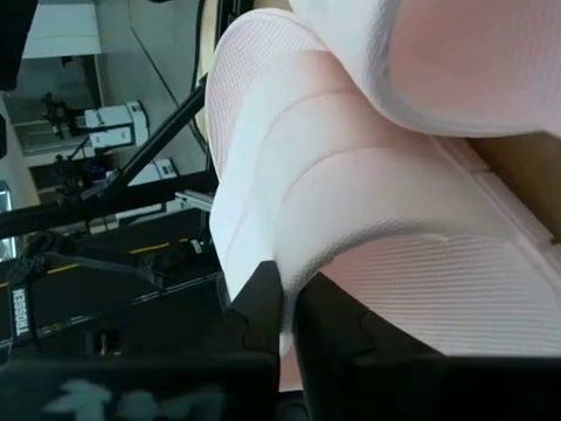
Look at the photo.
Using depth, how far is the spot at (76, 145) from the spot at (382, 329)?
5181 mm
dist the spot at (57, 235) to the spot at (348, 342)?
873 mm
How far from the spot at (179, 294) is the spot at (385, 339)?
2605 mm
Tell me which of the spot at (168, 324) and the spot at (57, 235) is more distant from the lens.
The spot at (168, 324)
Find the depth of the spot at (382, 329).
68 mm
